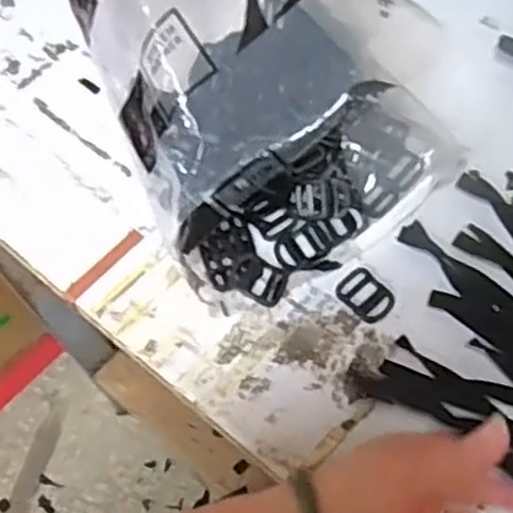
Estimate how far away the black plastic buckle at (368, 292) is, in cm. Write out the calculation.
Opposite edges: (344, 276), (387, 315)
True span ≈ 3.8 cm
Span in pixels = √((387 − 344)² + (315 − 276)²) = 58 px
Focal length ≈ 790 px
Distance from the camera = focal length × true span ÷ span in pixels = 790 × 3.8 ÷ 58 = 51.8 cm
